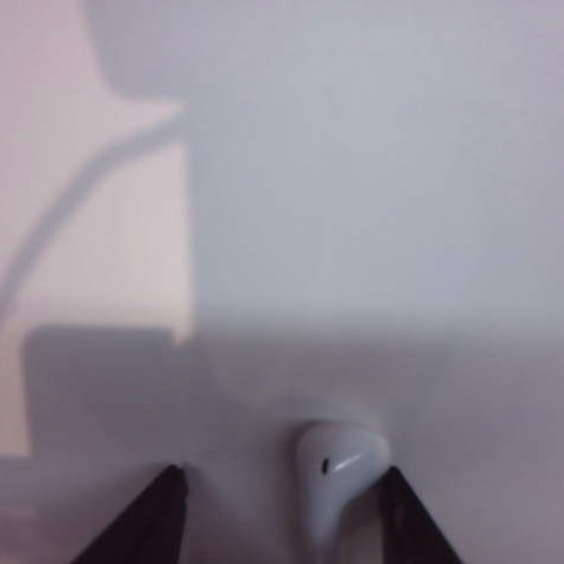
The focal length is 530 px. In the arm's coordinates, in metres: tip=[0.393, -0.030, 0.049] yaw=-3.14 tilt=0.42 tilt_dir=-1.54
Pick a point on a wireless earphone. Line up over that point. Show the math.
Wireless earphone: at (337, 471)
Spot straight below the gripper: (290, 478)
Error right in the image ≈ 0.009 m
Error up in the image ≈ 0.004 m
Image right, in the arm's axes = (cos(yaw), sin(yaw)) = (cos(-3.14), sin(-3.14)) = (-1.000, -0.002)
Image up, in the arm's axes = (-sin(yaw), cos(yaw)) = (0.002, -1.000)
Move = error right × image right + error up × image up = 0.009 × (-1.000, -0.002) + 0.004 × (0.002, -1.000) = (-0.009, -0.004) m
Target = tip + move = (0.393, -0.030) + (-0.009, -0.004) = (0.384, -0.034) m
Length of the move = √((-0.009)² + (-0.004)²) = 0.010 m
Lined up already (within 0.02 m)? 0.010 < 0.02, so yes
